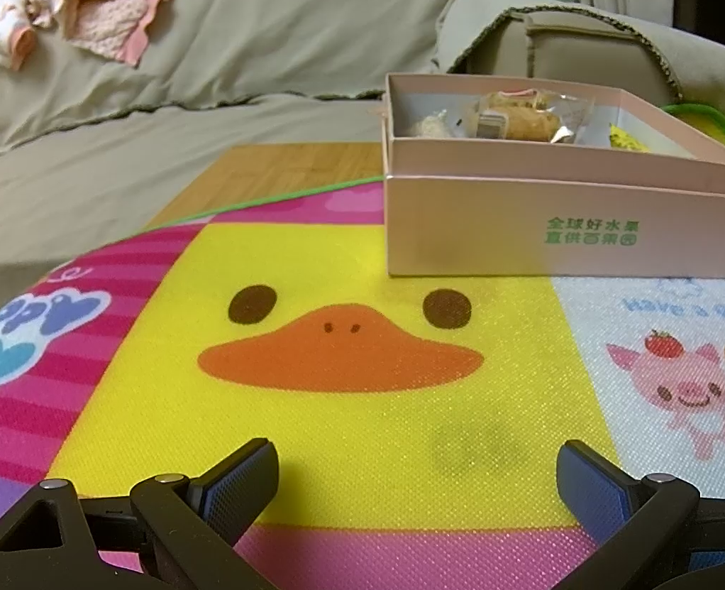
When you look at this picture and think about how far things are from the camera, which would you say is nearer, the spot at pixel (655, 83) or the spot at pixel (532, 190)? the spot at pixel (532, 190)
Which is closest to the camera between the spot at pixel (239, 93) and the spot at pixel (17, 377)? the spot at pixel (17, 377)
Depth of the spot at pixel (101, 294) from the viewer? Give it in inches. 9.4 inches
How much larger is the depth of the spot at pixel (108, 324) than that of the spot at pixel (652, 509)? Give it in inches. 5.6 inches
How much distance lies between the spot at pixel (17, 377) and the spot at pixel (655, 83), point to point? Give it in inches. 20.5 inches
how far the spot at pixel (652, 509) from the spot at pixel (101, 294)
Give it in inches. 9.6 inches
